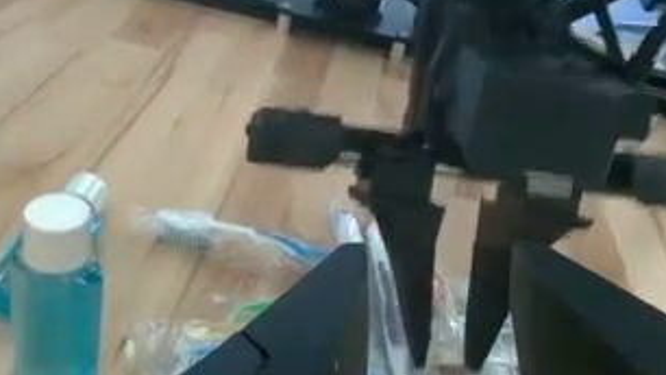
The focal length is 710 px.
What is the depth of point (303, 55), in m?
0.61
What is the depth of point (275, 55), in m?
0.60
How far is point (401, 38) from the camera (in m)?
0.64
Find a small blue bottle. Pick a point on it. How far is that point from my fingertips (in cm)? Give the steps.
Where the fingertips would meet: at (448, 269), depth ≈ 11.0 cm
Small blue bottle: at (57, 271), depth ≈ 25.3 cm
Ahead = object depth − fingertip depth = 25.3 − 11.0 = 14.3 cm
Right of the fingertips ≈ -12.7 cm
Down from the fingertips ≈ 2.6 cm
Distance = √(ahead² + right² + down²) = √(14.3² + (-12.7)² + 2.6²) = 19.3 cm
